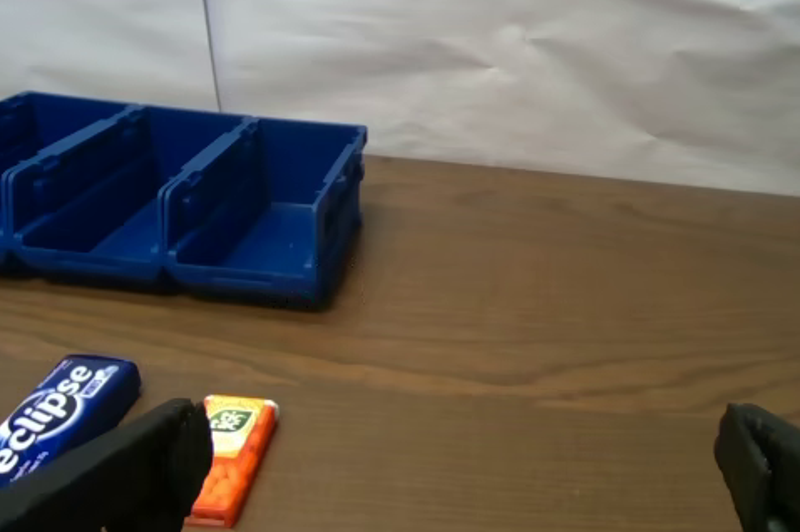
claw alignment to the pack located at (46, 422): left 19.6 cm, down 11.8 cm
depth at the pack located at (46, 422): 24.9 cm
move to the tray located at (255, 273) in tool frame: left 14.2 cm, down 11.4 cm, forward 22.4 cm
